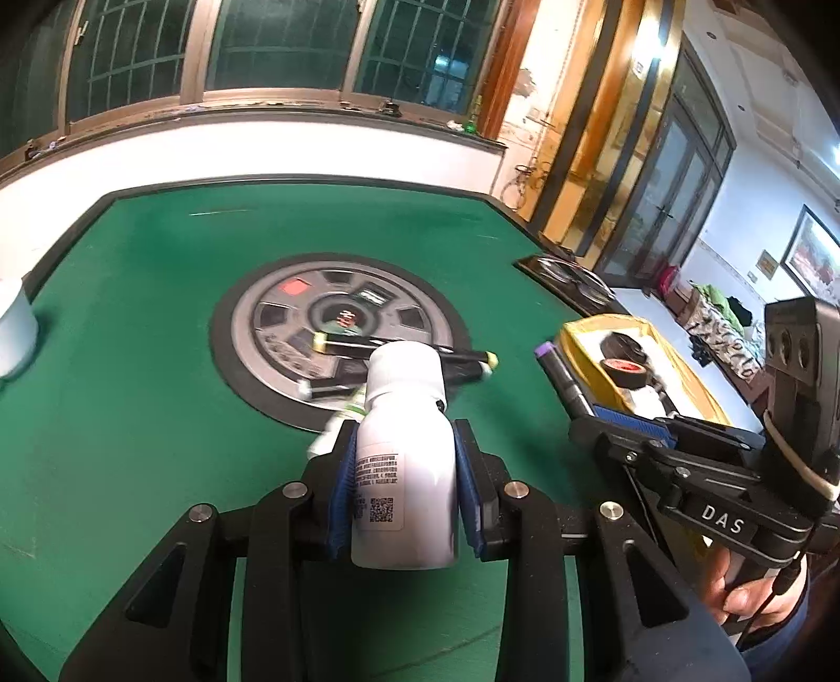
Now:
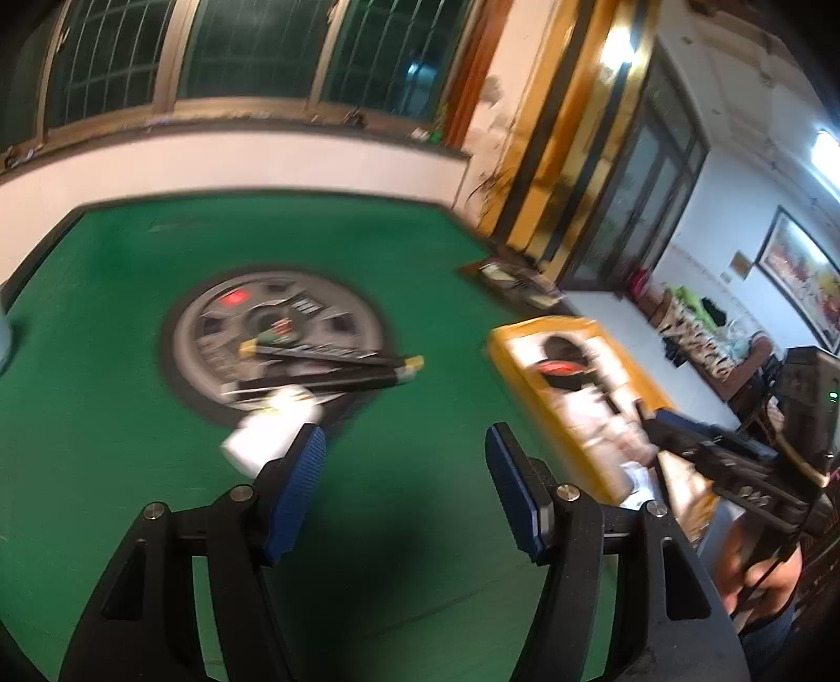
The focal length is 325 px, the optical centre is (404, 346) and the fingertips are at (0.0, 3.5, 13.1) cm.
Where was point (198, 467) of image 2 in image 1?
[266, 474]
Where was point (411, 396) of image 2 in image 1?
[486, 396]
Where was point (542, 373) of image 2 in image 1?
[607, 371]
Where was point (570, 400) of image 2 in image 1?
[635, 399]
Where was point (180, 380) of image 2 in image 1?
[243, 375]
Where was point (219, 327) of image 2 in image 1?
[280, 318]
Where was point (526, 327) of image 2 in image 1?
[587, 324]
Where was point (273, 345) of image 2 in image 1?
[344, 338]
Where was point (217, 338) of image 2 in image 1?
[279, 330]
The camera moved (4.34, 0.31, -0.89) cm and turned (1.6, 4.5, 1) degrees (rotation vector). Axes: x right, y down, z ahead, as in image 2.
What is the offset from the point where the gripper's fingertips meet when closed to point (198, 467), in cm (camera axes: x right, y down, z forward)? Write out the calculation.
Same point in image 1: (266, 474)
Lens distortion: too large to triangulate
Depth by eye ≈ 16.9 cm
Right of the camera ≈ -13.3 cm
Down from the camera ≈ 7.9 cm
Offset = (right, down, depth) − fingertips = (-13.3, 7.9, 16.9) − (0.0, 3.5, 13.1) = (-13.3, 4.4, 3.8) cm
If I closed now, would that point be between the fingertips? no
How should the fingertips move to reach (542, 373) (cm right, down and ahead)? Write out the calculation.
Same point in image 1: (607, 371)
Lens distortion: too large to triangulate
Depth by eye ≈ 29.5 cm
Right of the camera ≈ 13.5 cm
Down from the camera ≈ 2.6 cm
Offset = (right, down, depth) − fingertips = (13.5, 2.6, 29.5) − (0.0, 3.5, 13.1) = (13.5, -0.9, 16.4) cm
If I closed now, would that point be between the fingertips? no
